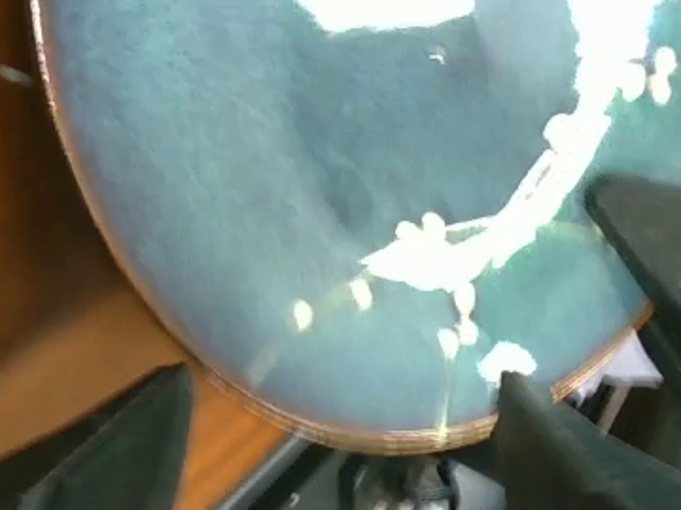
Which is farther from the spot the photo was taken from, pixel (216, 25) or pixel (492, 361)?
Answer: pixel (492, 361)
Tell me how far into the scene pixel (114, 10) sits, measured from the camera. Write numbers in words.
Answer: one hundred thirty-four millimetres
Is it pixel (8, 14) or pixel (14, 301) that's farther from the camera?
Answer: pixel (14, 301)
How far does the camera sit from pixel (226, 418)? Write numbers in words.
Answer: two hundred thirty-six millimetres
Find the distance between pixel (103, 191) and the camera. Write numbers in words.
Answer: one hundred thirty-seven millimetres
